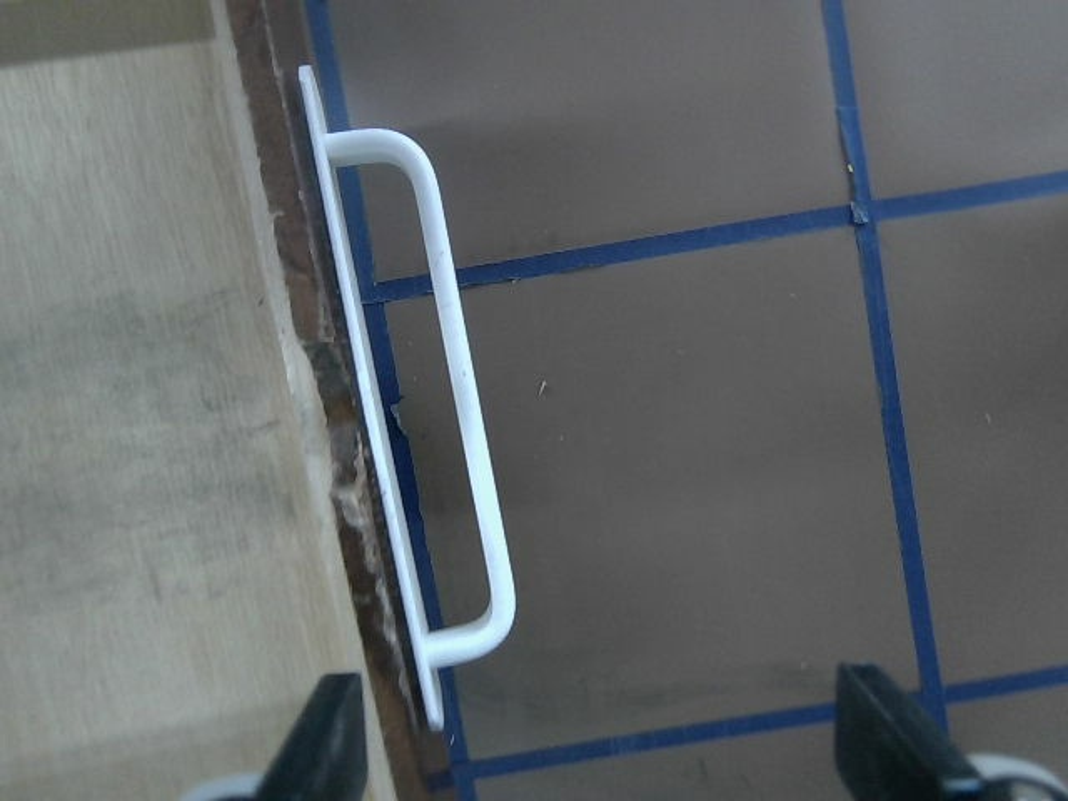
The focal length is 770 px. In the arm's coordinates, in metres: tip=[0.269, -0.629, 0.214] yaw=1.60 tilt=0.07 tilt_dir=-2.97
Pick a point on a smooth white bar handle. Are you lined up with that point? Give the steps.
Smooth white bar handle: pixel (458, 643)
Where the gripper would land: (568, 508)
Offset right in the image ~ -0.040 m
Offset up in the image ~ -0.021 m
Image right, in the arm's axes = (cos(yaw), sin(yaw)) = (cos(1.60), sin(1.60)) = (-0.029, 1.000)
Image up, in the arm's axes = (-sin(yaw), cos(yaw)) = (-1.000, -0.029)
Move = offset right * image right + offset up * image up = -0.040 * (-0.029, 1.000) + (-0.021) * (-1.000, -0.029) = (0.022, -0.039) m
Goal = tip + move = (0.269, -0.629) + (0.022, -0.039) = (0.291, -0.668) m
Distance to move = sqrt(0.022**2 + (-0.039)**2) = 0.045 m
Lined up (within 0.02 m)? 0.045 >= 0.02, so no
